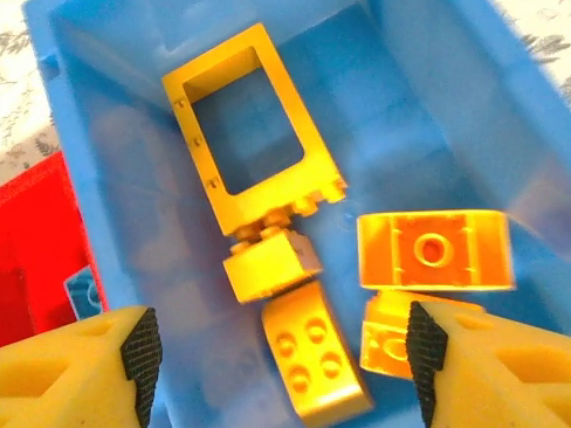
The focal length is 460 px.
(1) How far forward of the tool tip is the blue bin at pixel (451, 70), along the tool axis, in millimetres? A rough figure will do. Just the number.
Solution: 102
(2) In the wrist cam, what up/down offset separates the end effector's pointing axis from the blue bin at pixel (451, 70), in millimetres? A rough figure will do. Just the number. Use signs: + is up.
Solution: +26
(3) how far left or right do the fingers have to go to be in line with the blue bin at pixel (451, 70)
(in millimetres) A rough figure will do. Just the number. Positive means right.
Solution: +66
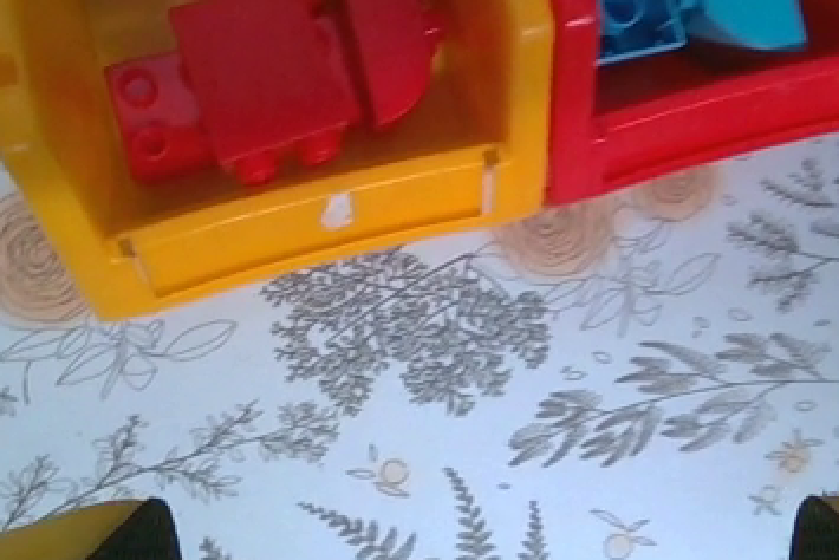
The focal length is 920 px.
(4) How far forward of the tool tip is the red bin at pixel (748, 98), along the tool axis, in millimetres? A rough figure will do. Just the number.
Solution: 171
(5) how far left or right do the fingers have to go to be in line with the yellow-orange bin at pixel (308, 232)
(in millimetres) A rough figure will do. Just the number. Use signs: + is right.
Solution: -44
